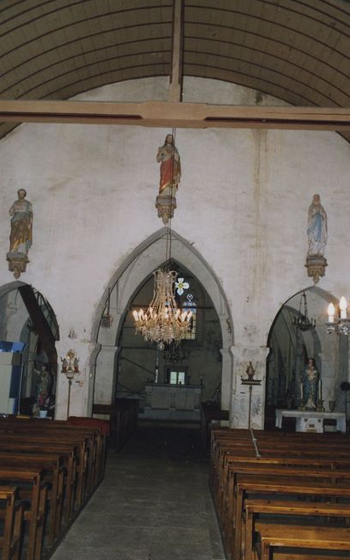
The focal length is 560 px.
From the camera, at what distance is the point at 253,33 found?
12.5 m

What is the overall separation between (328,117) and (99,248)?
25.7ft

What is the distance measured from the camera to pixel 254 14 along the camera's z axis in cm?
1182

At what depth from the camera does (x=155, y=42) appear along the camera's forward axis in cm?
1331

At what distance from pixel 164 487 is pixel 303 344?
35.6 ft

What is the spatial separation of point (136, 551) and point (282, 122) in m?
6.14

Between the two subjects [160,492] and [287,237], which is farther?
[287,237]

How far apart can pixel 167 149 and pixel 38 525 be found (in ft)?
33.6

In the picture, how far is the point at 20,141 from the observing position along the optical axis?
14926mm

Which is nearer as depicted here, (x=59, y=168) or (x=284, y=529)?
(x=284, y=529)

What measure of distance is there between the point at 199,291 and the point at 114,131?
1455 cm

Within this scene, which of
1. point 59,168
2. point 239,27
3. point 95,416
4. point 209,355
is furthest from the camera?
point 209,355

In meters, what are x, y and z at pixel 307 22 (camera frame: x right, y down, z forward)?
(2.68, -5.20, 11.32)

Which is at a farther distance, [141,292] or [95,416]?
[141,292]

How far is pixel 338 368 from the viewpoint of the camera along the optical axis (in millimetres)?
16793

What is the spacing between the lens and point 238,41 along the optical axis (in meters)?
12.9

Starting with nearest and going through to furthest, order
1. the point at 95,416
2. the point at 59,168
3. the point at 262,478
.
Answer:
1. the point at 262,478
2. the point at 59,168
3. the point at 95,416

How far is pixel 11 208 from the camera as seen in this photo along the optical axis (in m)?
14.5

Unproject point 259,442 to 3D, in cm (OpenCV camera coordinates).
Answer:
(150, 290, 997)

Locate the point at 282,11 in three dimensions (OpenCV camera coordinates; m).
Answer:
(2.17, -5.43, 11.33)

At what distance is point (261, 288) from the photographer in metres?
14.4

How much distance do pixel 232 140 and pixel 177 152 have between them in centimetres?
153

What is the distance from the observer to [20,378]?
15.6 m
